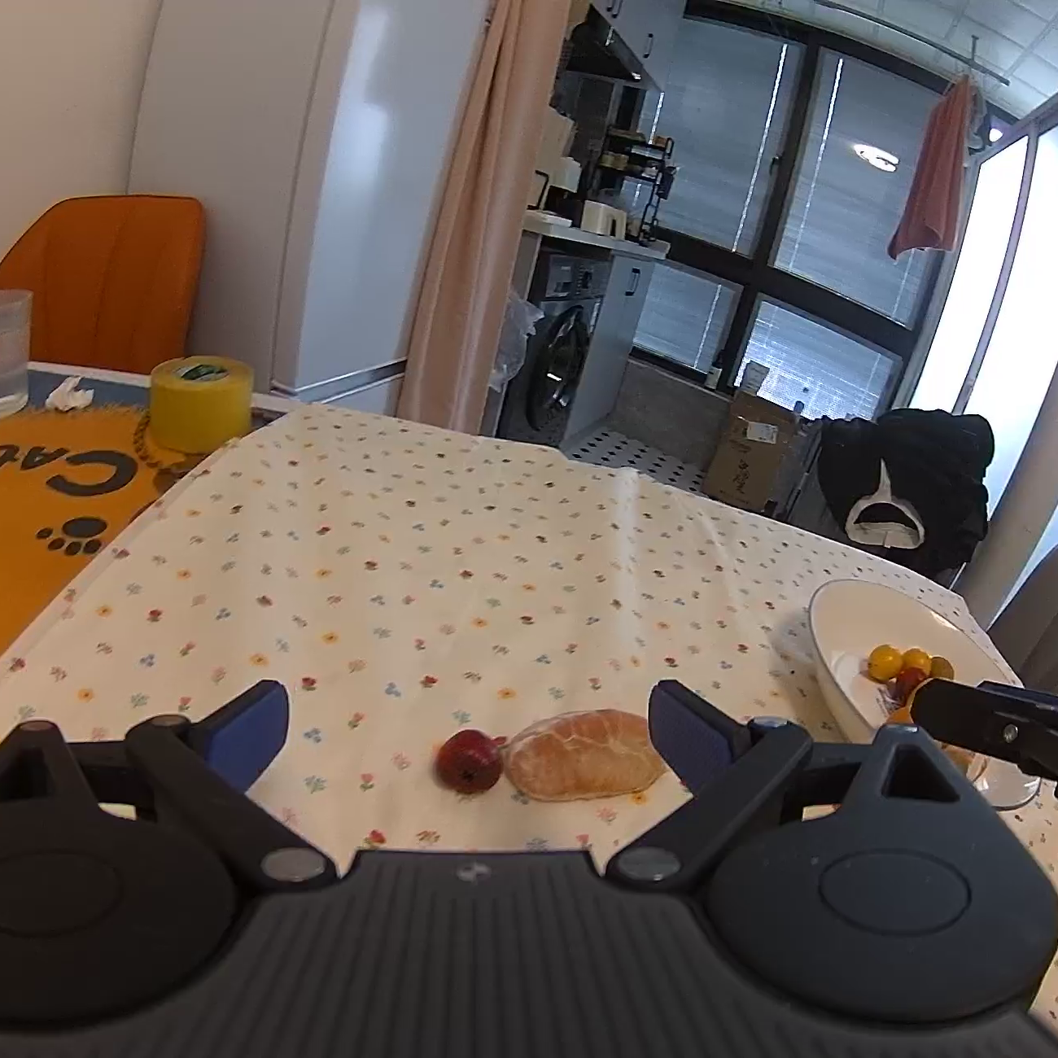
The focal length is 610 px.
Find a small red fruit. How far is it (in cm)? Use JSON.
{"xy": [470, 759], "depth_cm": 21.7}
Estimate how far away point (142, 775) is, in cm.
7.9
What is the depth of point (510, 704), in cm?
26.9
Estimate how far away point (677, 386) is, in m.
2.618
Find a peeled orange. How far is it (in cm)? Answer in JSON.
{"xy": [584, 763], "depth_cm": 23.1}
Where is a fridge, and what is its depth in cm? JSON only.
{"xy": [316, 204], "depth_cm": 76.5}
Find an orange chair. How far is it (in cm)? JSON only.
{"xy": [104, 277], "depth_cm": 82.5}
